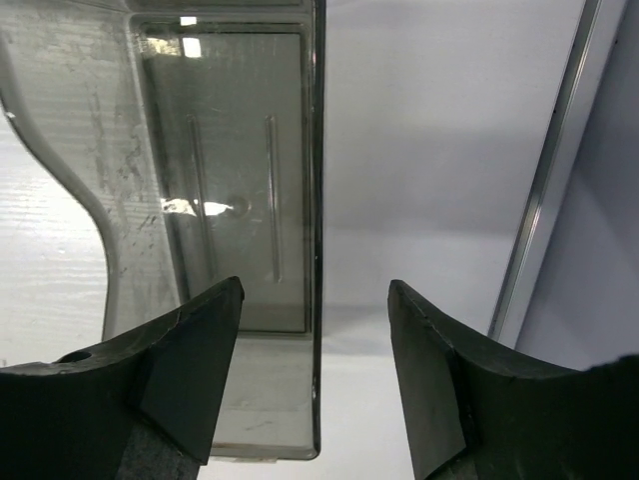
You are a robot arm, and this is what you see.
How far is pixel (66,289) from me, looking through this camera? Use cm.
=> 19.7 centimeters
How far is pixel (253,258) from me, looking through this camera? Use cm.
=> 18.5 centimeters
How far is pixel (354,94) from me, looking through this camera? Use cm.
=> 15.1 centimeters
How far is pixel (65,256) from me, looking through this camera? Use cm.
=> 18.8 centimeters
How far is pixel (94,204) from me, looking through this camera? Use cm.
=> 17.5 centimeters
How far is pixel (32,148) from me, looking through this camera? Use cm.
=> 16.3 centimeters
